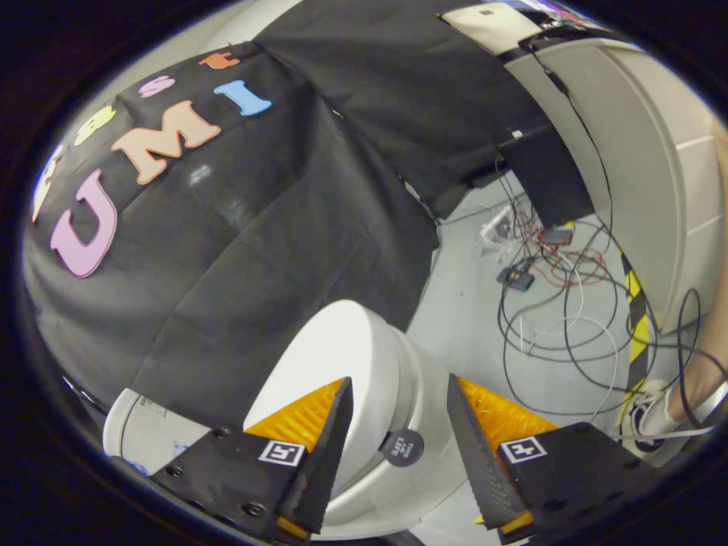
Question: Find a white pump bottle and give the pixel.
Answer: no white pump bottle in this image

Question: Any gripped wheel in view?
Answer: no

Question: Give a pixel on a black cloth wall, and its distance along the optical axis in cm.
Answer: [226, 249], 68.0 cm

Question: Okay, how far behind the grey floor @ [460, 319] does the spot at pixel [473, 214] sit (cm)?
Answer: 37.3 cm

